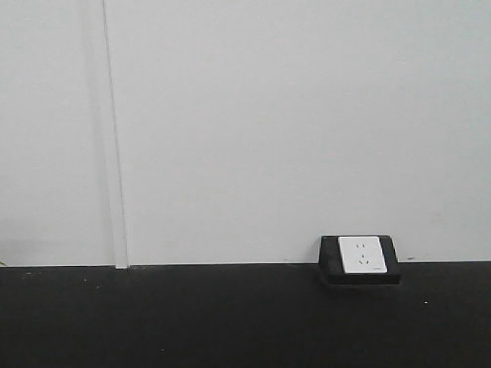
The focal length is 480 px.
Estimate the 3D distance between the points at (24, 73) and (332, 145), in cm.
60.2
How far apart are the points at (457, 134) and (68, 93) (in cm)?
76.2
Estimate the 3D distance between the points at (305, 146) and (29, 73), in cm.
54.2
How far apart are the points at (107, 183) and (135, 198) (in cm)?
6.6
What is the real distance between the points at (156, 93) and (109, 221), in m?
0.286
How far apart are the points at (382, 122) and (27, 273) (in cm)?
80.4
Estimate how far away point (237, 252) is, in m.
1.044
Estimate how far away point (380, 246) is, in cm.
100.6
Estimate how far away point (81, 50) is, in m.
0.872
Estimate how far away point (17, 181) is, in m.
0.978
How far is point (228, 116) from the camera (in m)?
0.920
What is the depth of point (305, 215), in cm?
100.5
